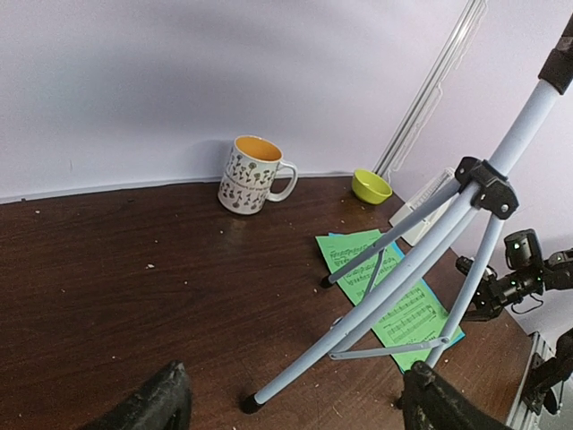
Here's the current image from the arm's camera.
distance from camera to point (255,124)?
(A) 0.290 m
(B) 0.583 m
(B)
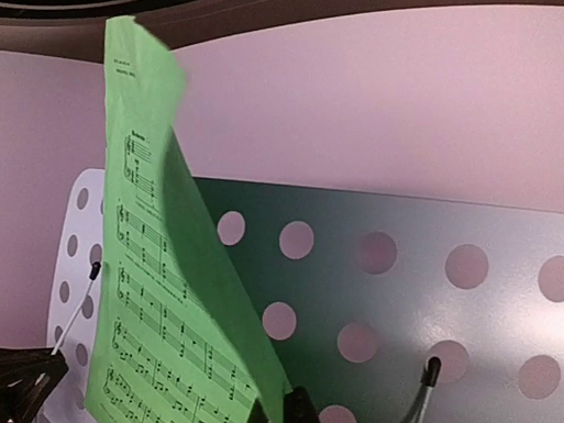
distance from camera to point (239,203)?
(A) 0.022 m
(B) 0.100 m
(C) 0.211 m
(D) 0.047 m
(C)
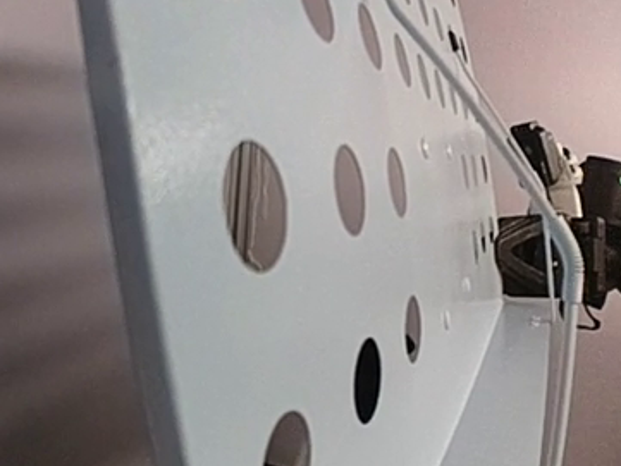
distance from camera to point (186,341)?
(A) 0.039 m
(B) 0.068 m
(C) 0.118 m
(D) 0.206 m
(B)
